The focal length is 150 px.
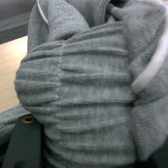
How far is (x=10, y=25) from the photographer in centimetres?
150.1

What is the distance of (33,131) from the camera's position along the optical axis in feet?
0.220

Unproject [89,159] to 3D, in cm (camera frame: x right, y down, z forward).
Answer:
(0.2, 3.1, 6.3)

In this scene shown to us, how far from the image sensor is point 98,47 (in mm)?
66

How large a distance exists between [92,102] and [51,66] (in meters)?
0.025

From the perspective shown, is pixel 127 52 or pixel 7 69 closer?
pixel 127 52

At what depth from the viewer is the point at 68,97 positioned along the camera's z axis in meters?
0.065

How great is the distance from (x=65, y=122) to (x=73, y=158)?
15 millimetres

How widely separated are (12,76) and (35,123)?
29.7 cm

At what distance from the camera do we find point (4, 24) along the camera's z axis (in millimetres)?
1504

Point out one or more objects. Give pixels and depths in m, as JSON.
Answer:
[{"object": "ribbed grey cloth", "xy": [91, 94], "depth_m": 0.063}]

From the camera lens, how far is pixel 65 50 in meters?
0.069

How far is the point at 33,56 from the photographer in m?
0.074

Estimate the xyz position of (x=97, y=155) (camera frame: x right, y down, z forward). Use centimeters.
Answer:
(0.5, 2.9, 6.3)

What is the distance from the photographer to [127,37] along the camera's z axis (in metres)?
0.066
